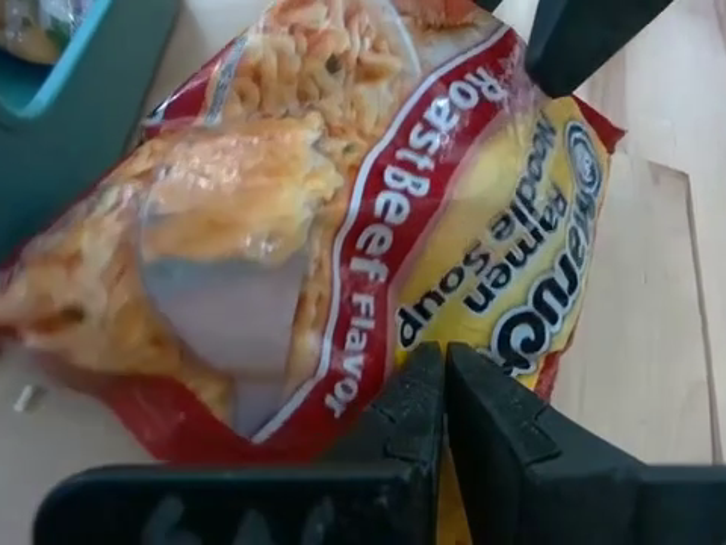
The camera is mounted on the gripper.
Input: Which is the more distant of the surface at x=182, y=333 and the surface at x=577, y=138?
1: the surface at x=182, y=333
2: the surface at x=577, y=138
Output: 2: the surface at x=577, y=138
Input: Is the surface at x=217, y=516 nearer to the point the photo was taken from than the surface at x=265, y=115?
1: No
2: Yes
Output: 2: Yes
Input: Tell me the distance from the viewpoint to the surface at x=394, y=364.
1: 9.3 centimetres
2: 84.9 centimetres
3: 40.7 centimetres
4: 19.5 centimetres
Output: 1: 9.3 centimetres
